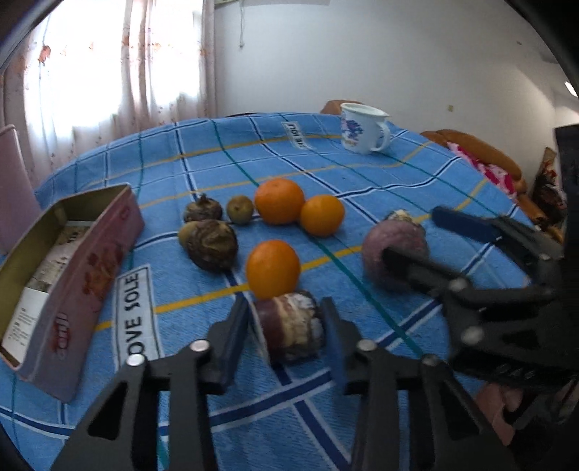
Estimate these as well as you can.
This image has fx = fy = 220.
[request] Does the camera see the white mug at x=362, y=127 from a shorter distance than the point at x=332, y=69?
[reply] yep
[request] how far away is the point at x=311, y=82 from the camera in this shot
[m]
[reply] Estimated at 1.888 m.
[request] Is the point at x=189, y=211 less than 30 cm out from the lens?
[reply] yep
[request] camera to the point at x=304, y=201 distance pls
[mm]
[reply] Roughly 196 mm.
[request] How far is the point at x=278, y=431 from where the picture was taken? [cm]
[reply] Somewhere near 7.7 cm.
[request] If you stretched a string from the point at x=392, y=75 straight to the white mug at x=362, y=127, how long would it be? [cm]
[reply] They're about 238.3 cm apart.
